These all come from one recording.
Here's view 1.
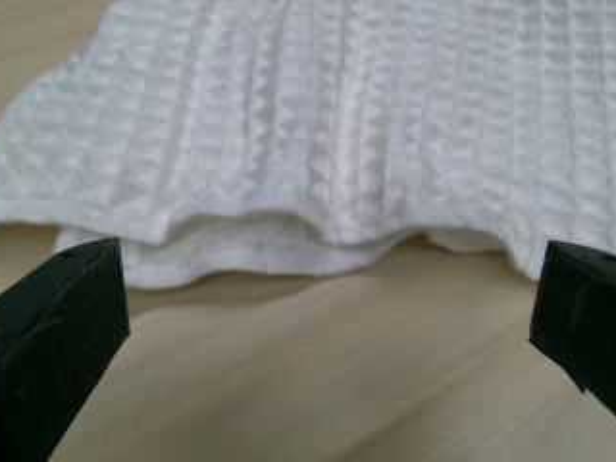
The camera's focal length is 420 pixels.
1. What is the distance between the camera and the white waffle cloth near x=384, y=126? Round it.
Approx. 16 cm.
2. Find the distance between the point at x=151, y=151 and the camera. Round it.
Approx. 15 cm.
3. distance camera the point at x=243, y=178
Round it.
Approx. 14 cm.
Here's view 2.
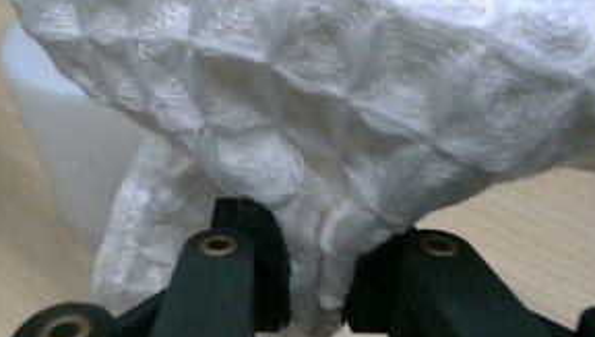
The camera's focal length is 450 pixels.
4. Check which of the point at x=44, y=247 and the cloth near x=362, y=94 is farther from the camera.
The point at x=44, y=247.
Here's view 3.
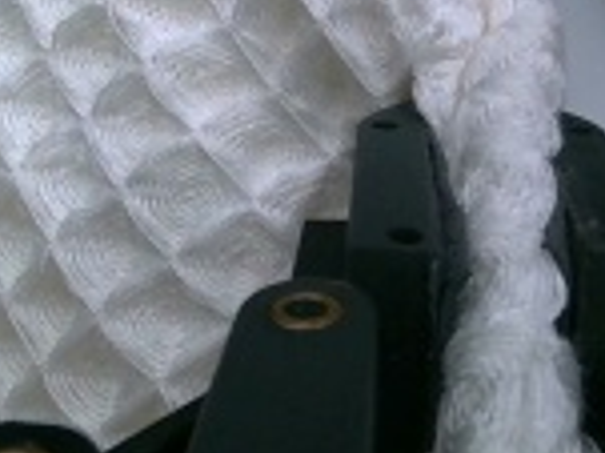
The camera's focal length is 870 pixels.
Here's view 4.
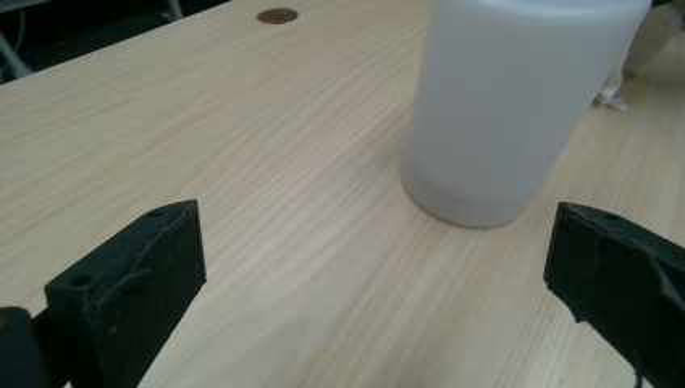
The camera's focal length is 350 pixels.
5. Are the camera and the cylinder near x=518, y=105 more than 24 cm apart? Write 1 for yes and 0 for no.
0
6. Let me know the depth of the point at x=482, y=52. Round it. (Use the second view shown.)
Approx. 5 cm.
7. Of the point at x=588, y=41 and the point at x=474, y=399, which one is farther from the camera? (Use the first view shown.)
The point at x=588, y=41.
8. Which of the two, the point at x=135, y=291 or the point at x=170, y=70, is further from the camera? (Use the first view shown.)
The point at x=170, y=70.
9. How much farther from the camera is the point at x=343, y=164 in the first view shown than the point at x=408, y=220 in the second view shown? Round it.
9 cm.
